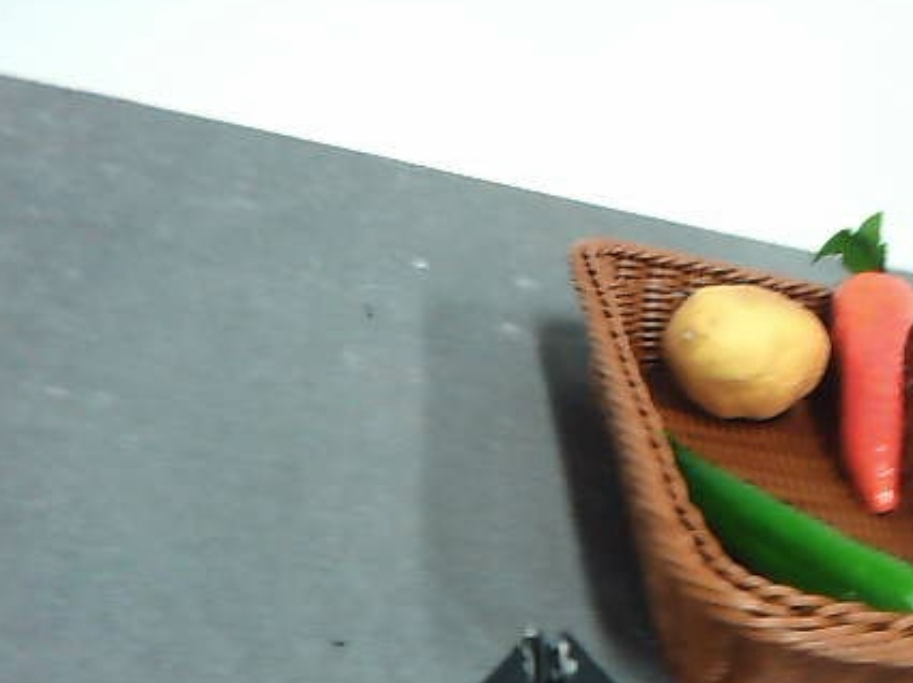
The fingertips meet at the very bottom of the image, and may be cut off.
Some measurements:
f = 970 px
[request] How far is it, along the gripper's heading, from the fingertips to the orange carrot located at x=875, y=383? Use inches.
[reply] Approx. 13.0 in.
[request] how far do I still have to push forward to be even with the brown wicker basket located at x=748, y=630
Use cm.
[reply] Approx. 11.5 cm.
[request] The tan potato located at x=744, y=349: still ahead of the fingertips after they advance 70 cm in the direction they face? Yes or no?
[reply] No.
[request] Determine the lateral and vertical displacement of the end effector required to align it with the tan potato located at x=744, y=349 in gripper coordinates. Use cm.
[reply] Right by 8.8 cm and down by 3.0 cm.
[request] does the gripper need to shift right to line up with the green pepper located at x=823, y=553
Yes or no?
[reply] Yes.
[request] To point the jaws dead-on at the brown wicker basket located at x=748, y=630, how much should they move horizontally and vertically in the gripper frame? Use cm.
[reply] Right by 5.4 cm and down by 6.0 cm.
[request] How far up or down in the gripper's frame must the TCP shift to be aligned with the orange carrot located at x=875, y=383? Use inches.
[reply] Down by 2.0 in.
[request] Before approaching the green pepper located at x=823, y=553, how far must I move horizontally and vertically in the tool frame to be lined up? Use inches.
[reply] Right by 3.8 in and down by 2.9 in.
